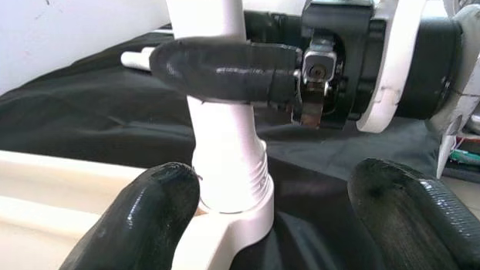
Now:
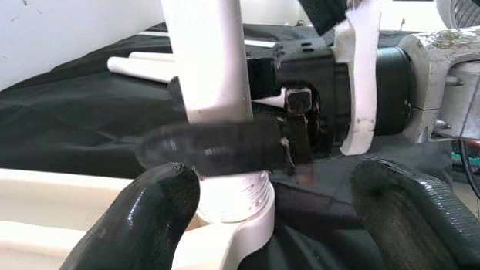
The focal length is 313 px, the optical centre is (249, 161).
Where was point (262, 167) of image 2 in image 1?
moved
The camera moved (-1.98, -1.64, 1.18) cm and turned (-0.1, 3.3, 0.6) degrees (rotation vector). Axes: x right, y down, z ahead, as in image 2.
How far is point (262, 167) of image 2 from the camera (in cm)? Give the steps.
Match in image 1: it moved, so can't triangulate
Depth by eye ~ 13.2 cm
